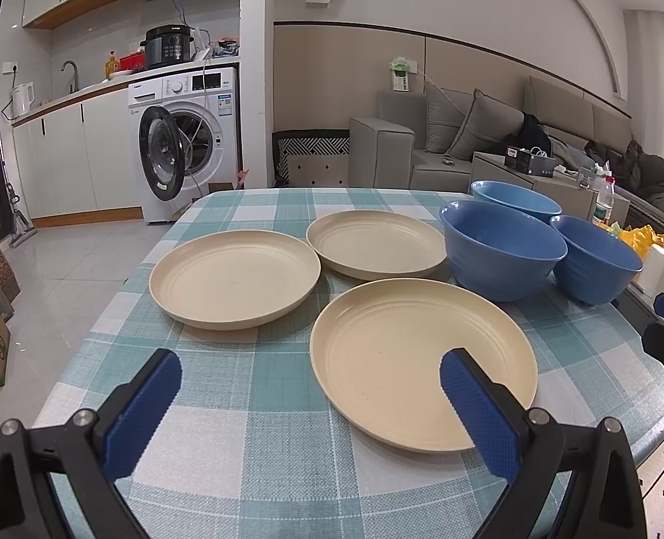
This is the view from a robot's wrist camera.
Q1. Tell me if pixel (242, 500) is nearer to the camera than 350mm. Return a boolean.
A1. true

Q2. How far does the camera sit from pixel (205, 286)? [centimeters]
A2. The camera is 33.4cm from pixel (205, 286).

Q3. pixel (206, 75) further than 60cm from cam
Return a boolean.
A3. true

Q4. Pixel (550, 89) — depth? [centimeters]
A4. Close to 168.6cm.

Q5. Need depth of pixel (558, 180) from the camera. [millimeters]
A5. Estimated at 870mm.

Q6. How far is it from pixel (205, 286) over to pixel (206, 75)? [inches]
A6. That's roughly 54.1in.

